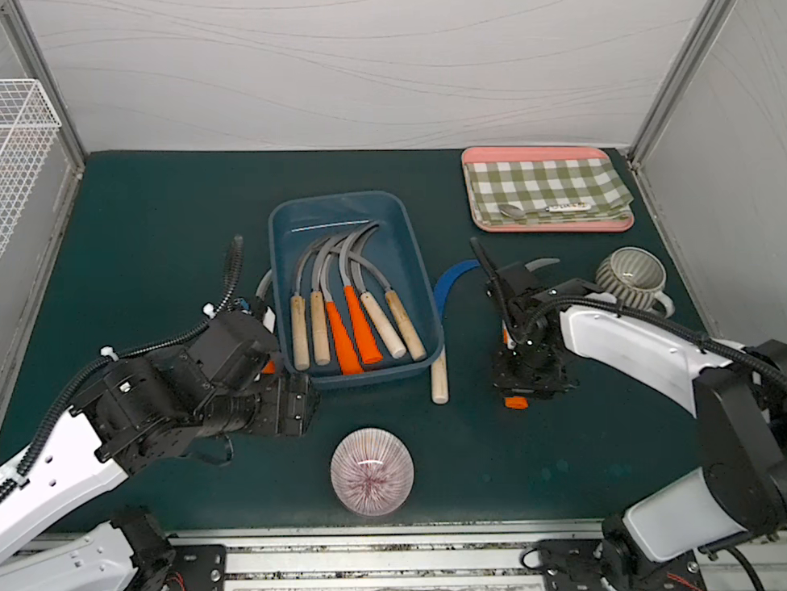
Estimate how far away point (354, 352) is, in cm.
93.1
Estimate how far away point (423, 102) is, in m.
1.174
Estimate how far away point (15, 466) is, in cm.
44.3
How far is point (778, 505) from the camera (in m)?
0.443
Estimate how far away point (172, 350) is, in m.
0.547
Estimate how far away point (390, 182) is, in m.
1.188
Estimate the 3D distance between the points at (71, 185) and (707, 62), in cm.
125.7
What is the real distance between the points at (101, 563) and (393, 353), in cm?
47.5
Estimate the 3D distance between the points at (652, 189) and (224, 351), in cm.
106.6
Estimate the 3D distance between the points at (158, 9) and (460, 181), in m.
0.651
